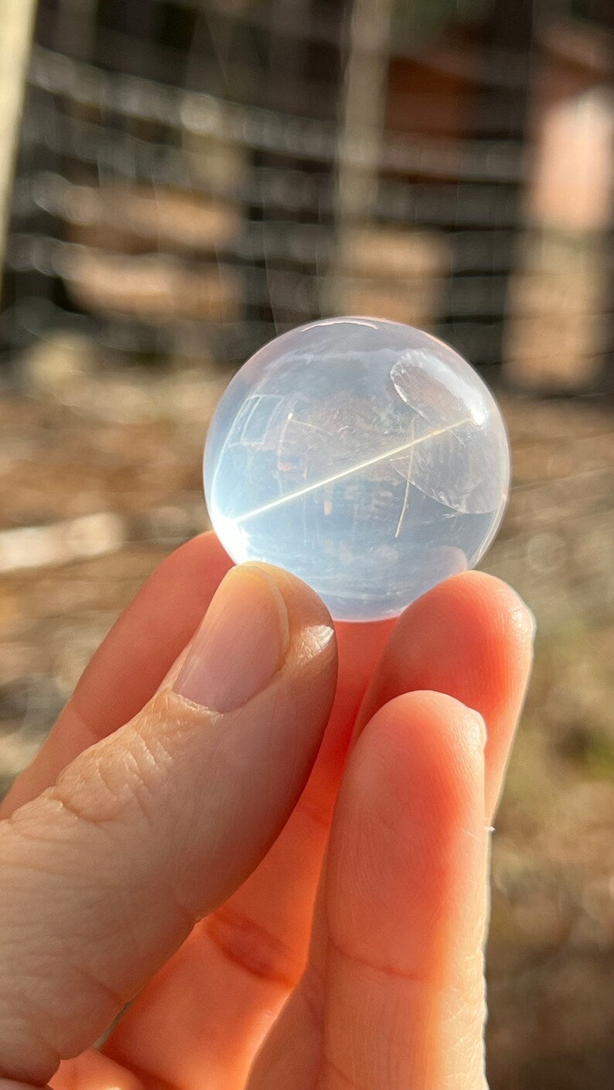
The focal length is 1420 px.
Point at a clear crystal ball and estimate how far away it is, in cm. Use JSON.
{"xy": [358, 463], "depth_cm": 14.2}
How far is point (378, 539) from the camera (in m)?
0.14
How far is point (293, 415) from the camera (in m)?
0.14
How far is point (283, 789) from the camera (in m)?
0.14
